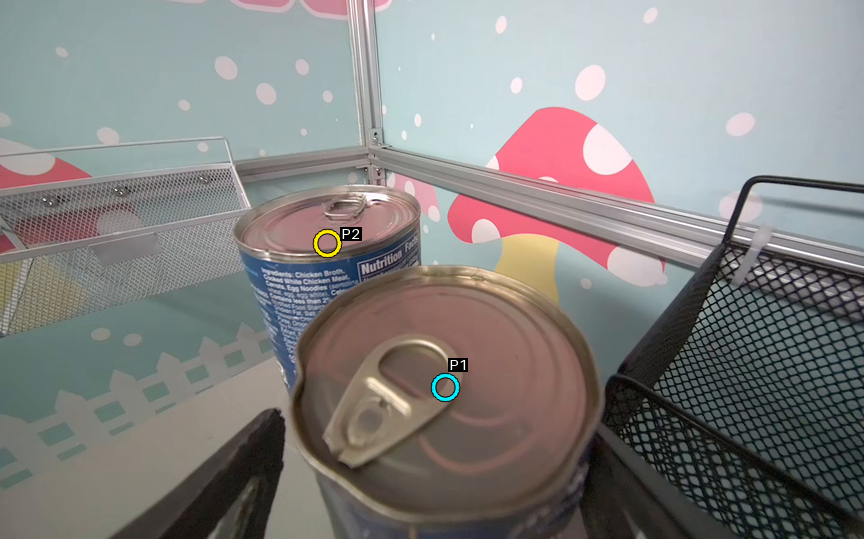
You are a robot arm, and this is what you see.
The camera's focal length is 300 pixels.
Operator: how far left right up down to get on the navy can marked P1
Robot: 5 millimetres to the right; 34 millimetres up
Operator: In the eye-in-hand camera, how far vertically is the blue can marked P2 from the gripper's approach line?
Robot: 39 millimetres up
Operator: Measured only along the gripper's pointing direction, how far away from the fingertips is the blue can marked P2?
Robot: about 48 millimetres
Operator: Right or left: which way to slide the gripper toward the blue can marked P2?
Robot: left
